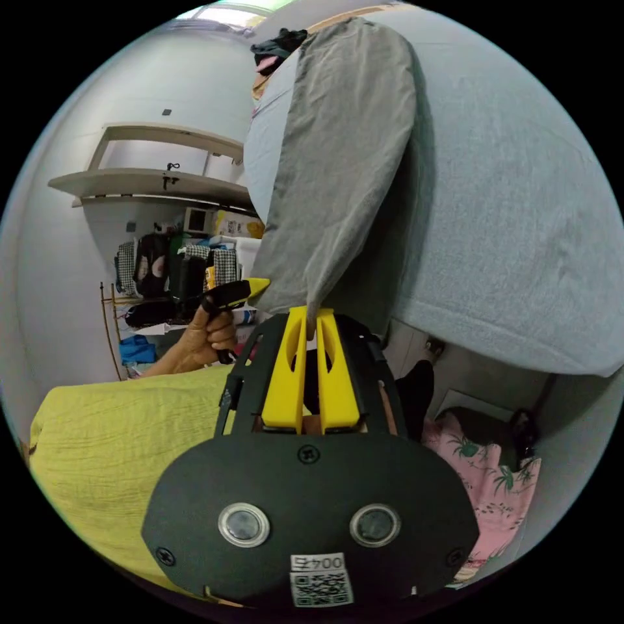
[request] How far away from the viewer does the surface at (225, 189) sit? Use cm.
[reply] About 157.6 cm from the camera.
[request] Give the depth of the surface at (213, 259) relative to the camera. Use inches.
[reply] Roughly 59.7 in.
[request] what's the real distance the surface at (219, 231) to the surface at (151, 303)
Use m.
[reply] It comes to 1.133 m.
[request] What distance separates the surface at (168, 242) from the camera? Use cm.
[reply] Its depth is about 162.6 cm.
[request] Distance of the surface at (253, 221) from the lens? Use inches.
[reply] Looks like 80.1 in.
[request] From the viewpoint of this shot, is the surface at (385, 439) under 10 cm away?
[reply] Yep.
